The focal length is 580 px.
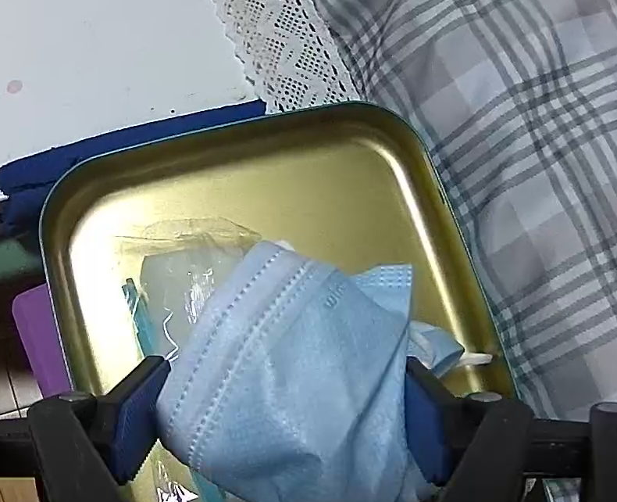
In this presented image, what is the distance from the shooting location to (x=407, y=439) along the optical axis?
0.121 meters

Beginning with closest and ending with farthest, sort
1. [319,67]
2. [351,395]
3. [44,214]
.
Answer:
[351,395] → [44,214] → [319,67]

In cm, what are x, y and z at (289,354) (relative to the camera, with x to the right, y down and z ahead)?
(-0.4, 2.1, 11.8)

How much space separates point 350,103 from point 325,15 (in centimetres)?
8.9

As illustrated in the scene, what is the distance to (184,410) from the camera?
11.7cm

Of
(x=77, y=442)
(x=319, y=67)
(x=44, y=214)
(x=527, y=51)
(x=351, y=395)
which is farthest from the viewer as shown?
(x=319, y=67)

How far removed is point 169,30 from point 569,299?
28.7 centimetres

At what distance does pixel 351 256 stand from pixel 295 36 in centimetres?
14.8

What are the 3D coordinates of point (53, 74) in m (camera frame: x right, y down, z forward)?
(-0.157, -0.108, 0.323)

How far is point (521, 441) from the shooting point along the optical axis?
8.6cm

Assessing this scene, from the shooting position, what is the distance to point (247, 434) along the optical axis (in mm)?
114

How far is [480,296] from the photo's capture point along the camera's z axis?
0.286 meters

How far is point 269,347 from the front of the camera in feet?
0.388

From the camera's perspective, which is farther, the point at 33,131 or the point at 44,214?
the point at 33,131

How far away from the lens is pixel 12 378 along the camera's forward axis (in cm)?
52.1

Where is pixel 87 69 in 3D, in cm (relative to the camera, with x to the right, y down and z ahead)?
(-13.6, -11.2, 33.0)

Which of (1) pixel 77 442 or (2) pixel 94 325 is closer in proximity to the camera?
(1) pixel 77 442

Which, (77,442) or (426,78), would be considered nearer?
(77,442)

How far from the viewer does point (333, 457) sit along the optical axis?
0.112m

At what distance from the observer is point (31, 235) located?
32.6 cm

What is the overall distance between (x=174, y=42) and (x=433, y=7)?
0.533 feet

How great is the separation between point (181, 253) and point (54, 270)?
66 millimetres
